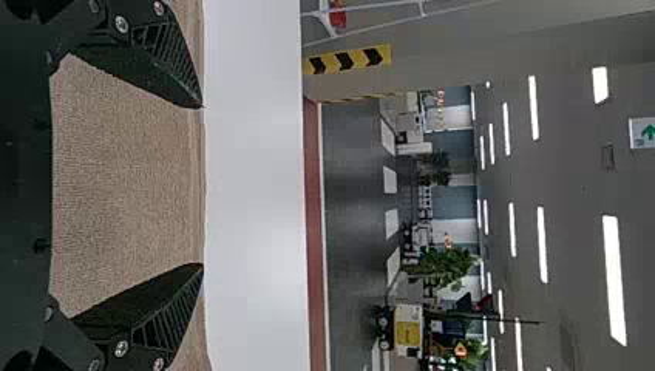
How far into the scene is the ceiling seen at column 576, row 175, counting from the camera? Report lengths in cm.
Maybe 418 cm.
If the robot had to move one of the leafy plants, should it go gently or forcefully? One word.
Gently
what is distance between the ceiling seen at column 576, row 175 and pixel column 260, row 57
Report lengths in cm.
Roughly 487 cm.
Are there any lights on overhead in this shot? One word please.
Yes
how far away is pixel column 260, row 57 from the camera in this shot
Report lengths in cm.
Roughly 50 cm from the viewpoint.
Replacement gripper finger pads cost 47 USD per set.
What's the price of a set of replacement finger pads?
A set costs 47 USD.
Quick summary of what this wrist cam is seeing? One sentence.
A sideways view past two black gripper fingers over a brown textured surface, with a white panel next to it and a large indoor space with plants, equipment and ceiling lights beyond.
